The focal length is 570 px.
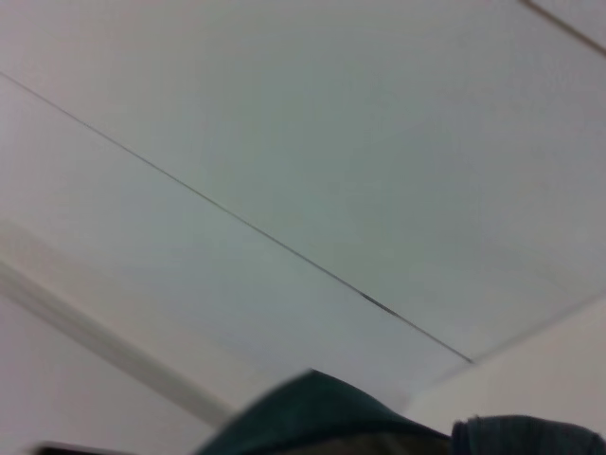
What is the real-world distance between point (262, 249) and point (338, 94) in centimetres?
25.6

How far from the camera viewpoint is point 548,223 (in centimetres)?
45.4

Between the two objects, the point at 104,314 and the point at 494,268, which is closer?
the point at 494,268

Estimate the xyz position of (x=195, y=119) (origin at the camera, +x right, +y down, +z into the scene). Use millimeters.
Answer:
(-106, -102, 535)

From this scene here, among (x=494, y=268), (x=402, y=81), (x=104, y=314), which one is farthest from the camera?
(x=104, y=314)

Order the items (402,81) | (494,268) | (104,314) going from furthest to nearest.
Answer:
(104,314) > (494,268) > (402,81)

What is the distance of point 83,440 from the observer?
1190 mm

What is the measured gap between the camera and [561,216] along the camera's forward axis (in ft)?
1.46

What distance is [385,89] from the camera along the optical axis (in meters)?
0.42

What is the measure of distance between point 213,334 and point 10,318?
59.2 cm

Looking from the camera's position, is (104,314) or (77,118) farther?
(104,314)

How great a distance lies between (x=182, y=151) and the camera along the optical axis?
0.58 metres

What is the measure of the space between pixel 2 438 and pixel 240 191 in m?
0.94

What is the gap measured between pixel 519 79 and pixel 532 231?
143 millimetres

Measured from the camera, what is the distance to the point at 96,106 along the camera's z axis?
58.5cm

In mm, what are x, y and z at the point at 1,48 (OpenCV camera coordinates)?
(-306, -180, 574)

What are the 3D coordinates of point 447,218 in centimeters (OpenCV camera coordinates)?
(12.0, -1.0, 49.8)

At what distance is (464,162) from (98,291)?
2.518 ft

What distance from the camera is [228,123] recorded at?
52.0 cm

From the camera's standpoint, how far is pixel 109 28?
1.612 feet

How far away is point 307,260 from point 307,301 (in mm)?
85

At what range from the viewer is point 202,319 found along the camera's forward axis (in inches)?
34.99

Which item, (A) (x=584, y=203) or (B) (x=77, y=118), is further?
(B) (x=77, y=118)
